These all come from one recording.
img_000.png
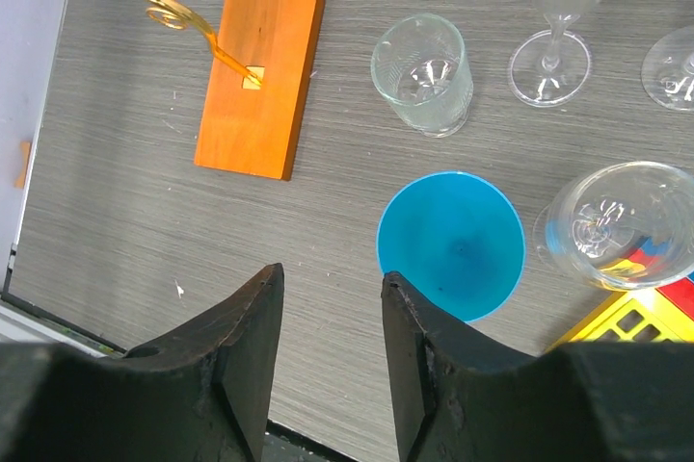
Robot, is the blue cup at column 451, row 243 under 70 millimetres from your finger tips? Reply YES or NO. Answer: NO
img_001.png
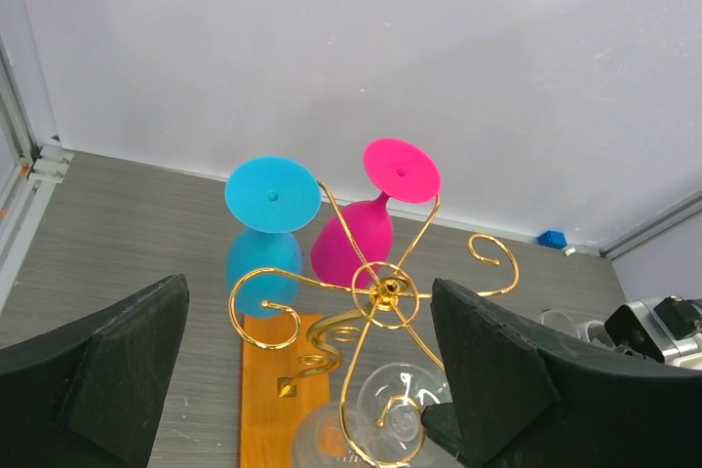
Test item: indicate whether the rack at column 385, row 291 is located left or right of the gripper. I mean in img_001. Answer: right
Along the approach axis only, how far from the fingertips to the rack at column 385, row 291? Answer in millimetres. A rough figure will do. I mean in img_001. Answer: 89 millimetres
